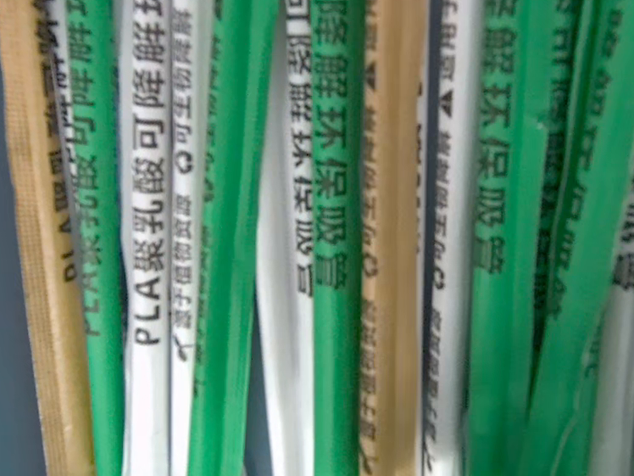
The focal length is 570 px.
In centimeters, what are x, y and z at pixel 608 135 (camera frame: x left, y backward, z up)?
(-4.3, -7.6, 1.4)

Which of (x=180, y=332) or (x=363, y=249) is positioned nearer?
(x=363, y=249)

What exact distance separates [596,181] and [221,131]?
0.064m

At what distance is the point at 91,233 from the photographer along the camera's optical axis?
125mm

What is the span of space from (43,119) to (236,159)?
44 mm

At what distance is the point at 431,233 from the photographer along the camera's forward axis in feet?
0.328

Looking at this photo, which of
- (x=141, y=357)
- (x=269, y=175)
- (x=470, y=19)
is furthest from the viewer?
(x=141, y=357)

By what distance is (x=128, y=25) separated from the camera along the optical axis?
0.355 ft

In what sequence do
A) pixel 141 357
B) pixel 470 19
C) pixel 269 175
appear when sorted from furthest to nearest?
pixel 141 357
pixel 269 175
pixel 470 19

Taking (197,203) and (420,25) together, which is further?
(197,203)

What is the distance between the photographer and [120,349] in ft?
0.445

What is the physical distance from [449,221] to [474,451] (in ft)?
0.135

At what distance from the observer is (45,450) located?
14.7 cm

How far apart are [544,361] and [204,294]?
0.065 metres

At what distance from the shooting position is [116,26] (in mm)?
112

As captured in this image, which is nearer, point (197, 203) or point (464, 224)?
point (464, 224)

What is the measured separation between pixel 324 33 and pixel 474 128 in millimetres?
28

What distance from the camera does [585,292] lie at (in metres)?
0.086

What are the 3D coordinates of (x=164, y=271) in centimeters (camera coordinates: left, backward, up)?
(2.9, -12.2, -0.6)

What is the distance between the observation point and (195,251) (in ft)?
0.385

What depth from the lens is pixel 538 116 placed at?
0.083 metres

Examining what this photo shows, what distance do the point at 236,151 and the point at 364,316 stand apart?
36mm

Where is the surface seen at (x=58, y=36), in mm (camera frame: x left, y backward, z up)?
(48, -120, 36)
